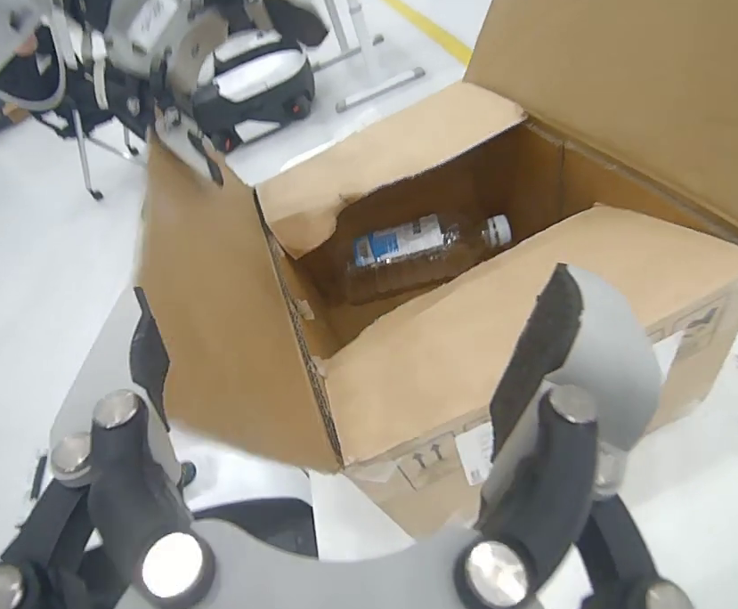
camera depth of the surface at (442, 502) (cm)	26
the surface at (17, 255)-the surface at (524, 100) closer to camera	surface at (524, 100)
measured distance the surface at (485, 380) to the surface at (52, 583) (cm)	18
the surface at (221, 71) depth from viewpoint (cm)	208
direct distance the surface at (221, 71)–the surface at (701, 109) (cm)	236
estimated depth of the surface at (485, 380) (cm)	21
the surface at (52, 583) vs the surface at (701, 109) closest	surface at (52, 583)
